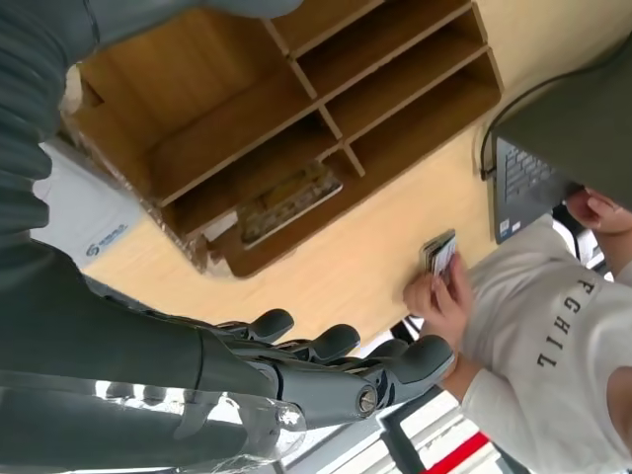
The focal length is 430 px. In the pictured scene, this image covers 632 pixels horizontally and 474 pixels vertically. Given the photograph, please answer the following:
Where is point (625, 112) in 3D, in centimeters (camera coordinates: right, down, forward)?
(31.4, -12.7, 41.4)

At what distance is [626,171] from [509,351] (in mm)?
546

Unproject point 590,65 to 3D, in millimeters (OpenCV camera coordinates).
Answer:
(321, -201, 481)

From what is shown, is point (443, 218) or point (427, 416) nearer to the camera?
point (443, 218)

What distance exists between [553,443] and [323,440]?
2.918 m

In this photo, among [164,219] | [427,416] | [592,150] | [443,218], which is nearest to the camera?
[164,219]

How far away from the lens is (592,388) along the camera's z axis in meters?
0.728

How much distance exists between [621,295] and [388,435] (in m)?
3.134

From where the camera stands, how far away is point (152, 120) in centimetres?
26.1

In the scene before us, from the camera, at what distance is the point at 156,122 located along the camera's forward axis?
0.262 meters

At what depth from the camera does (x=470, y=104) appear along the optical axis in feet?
0.841

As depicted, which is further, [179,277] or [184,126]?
[179,277]

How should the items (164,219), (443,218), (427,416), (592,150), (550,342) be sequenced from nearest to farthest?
1. (164,219)
2. (592,150)
3. (443,218)
4. (550,342)
5. (427,416)

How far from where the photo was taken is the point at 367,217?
19.40 inches

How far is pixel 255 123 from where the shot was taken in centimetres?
23.6

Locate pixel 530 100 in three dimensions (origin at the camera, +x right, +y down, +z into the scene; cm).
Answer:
(24.5, -15.6, 47.2)

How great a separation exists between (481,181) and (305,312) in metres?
0.290

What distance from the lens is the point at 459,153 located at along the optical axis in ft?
1.618

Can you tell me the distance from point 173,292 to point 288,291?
140 millimetres

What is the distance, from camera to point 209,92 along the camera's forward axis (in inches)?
10.39

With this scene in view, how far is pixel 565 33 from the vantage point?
432 mm

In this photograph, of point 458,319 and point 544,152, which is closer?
point 544,152
